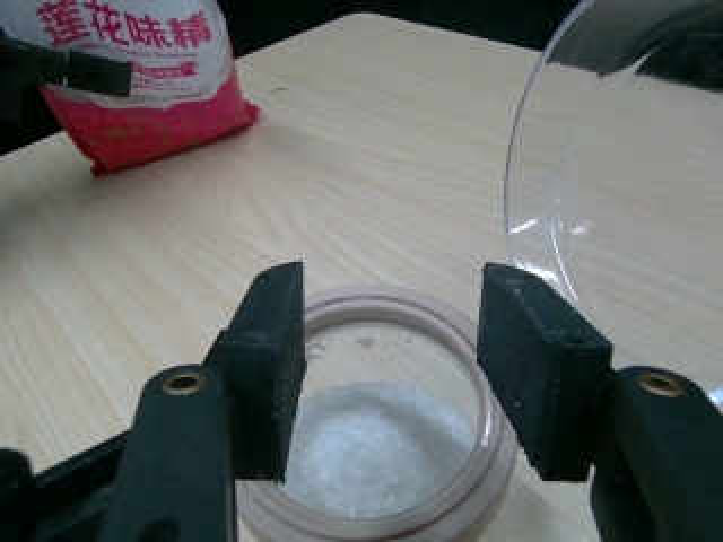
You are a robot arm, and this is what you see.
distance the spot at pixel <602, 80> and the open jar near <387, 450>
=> Close to 10.2 cm.
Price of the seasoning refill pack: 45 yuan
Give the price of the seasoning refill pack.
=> 45 yuan
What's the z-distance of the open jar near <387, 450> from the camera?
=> Depth: 12.5 cm.
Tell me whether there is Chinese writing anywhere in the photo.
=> Yes, there are Chinese characters in the photo.
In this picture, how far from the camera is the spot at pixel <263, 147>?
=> It's 40.8 cm away.
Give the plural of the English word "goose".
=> The plural of "goose" is "geese".
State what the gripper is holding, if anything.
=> Nothing, its jaws are open
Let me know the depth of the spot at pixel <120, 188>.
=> 38.2 cm or so.
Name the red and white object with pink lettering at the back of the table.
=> A bag of seasoning (MSG)
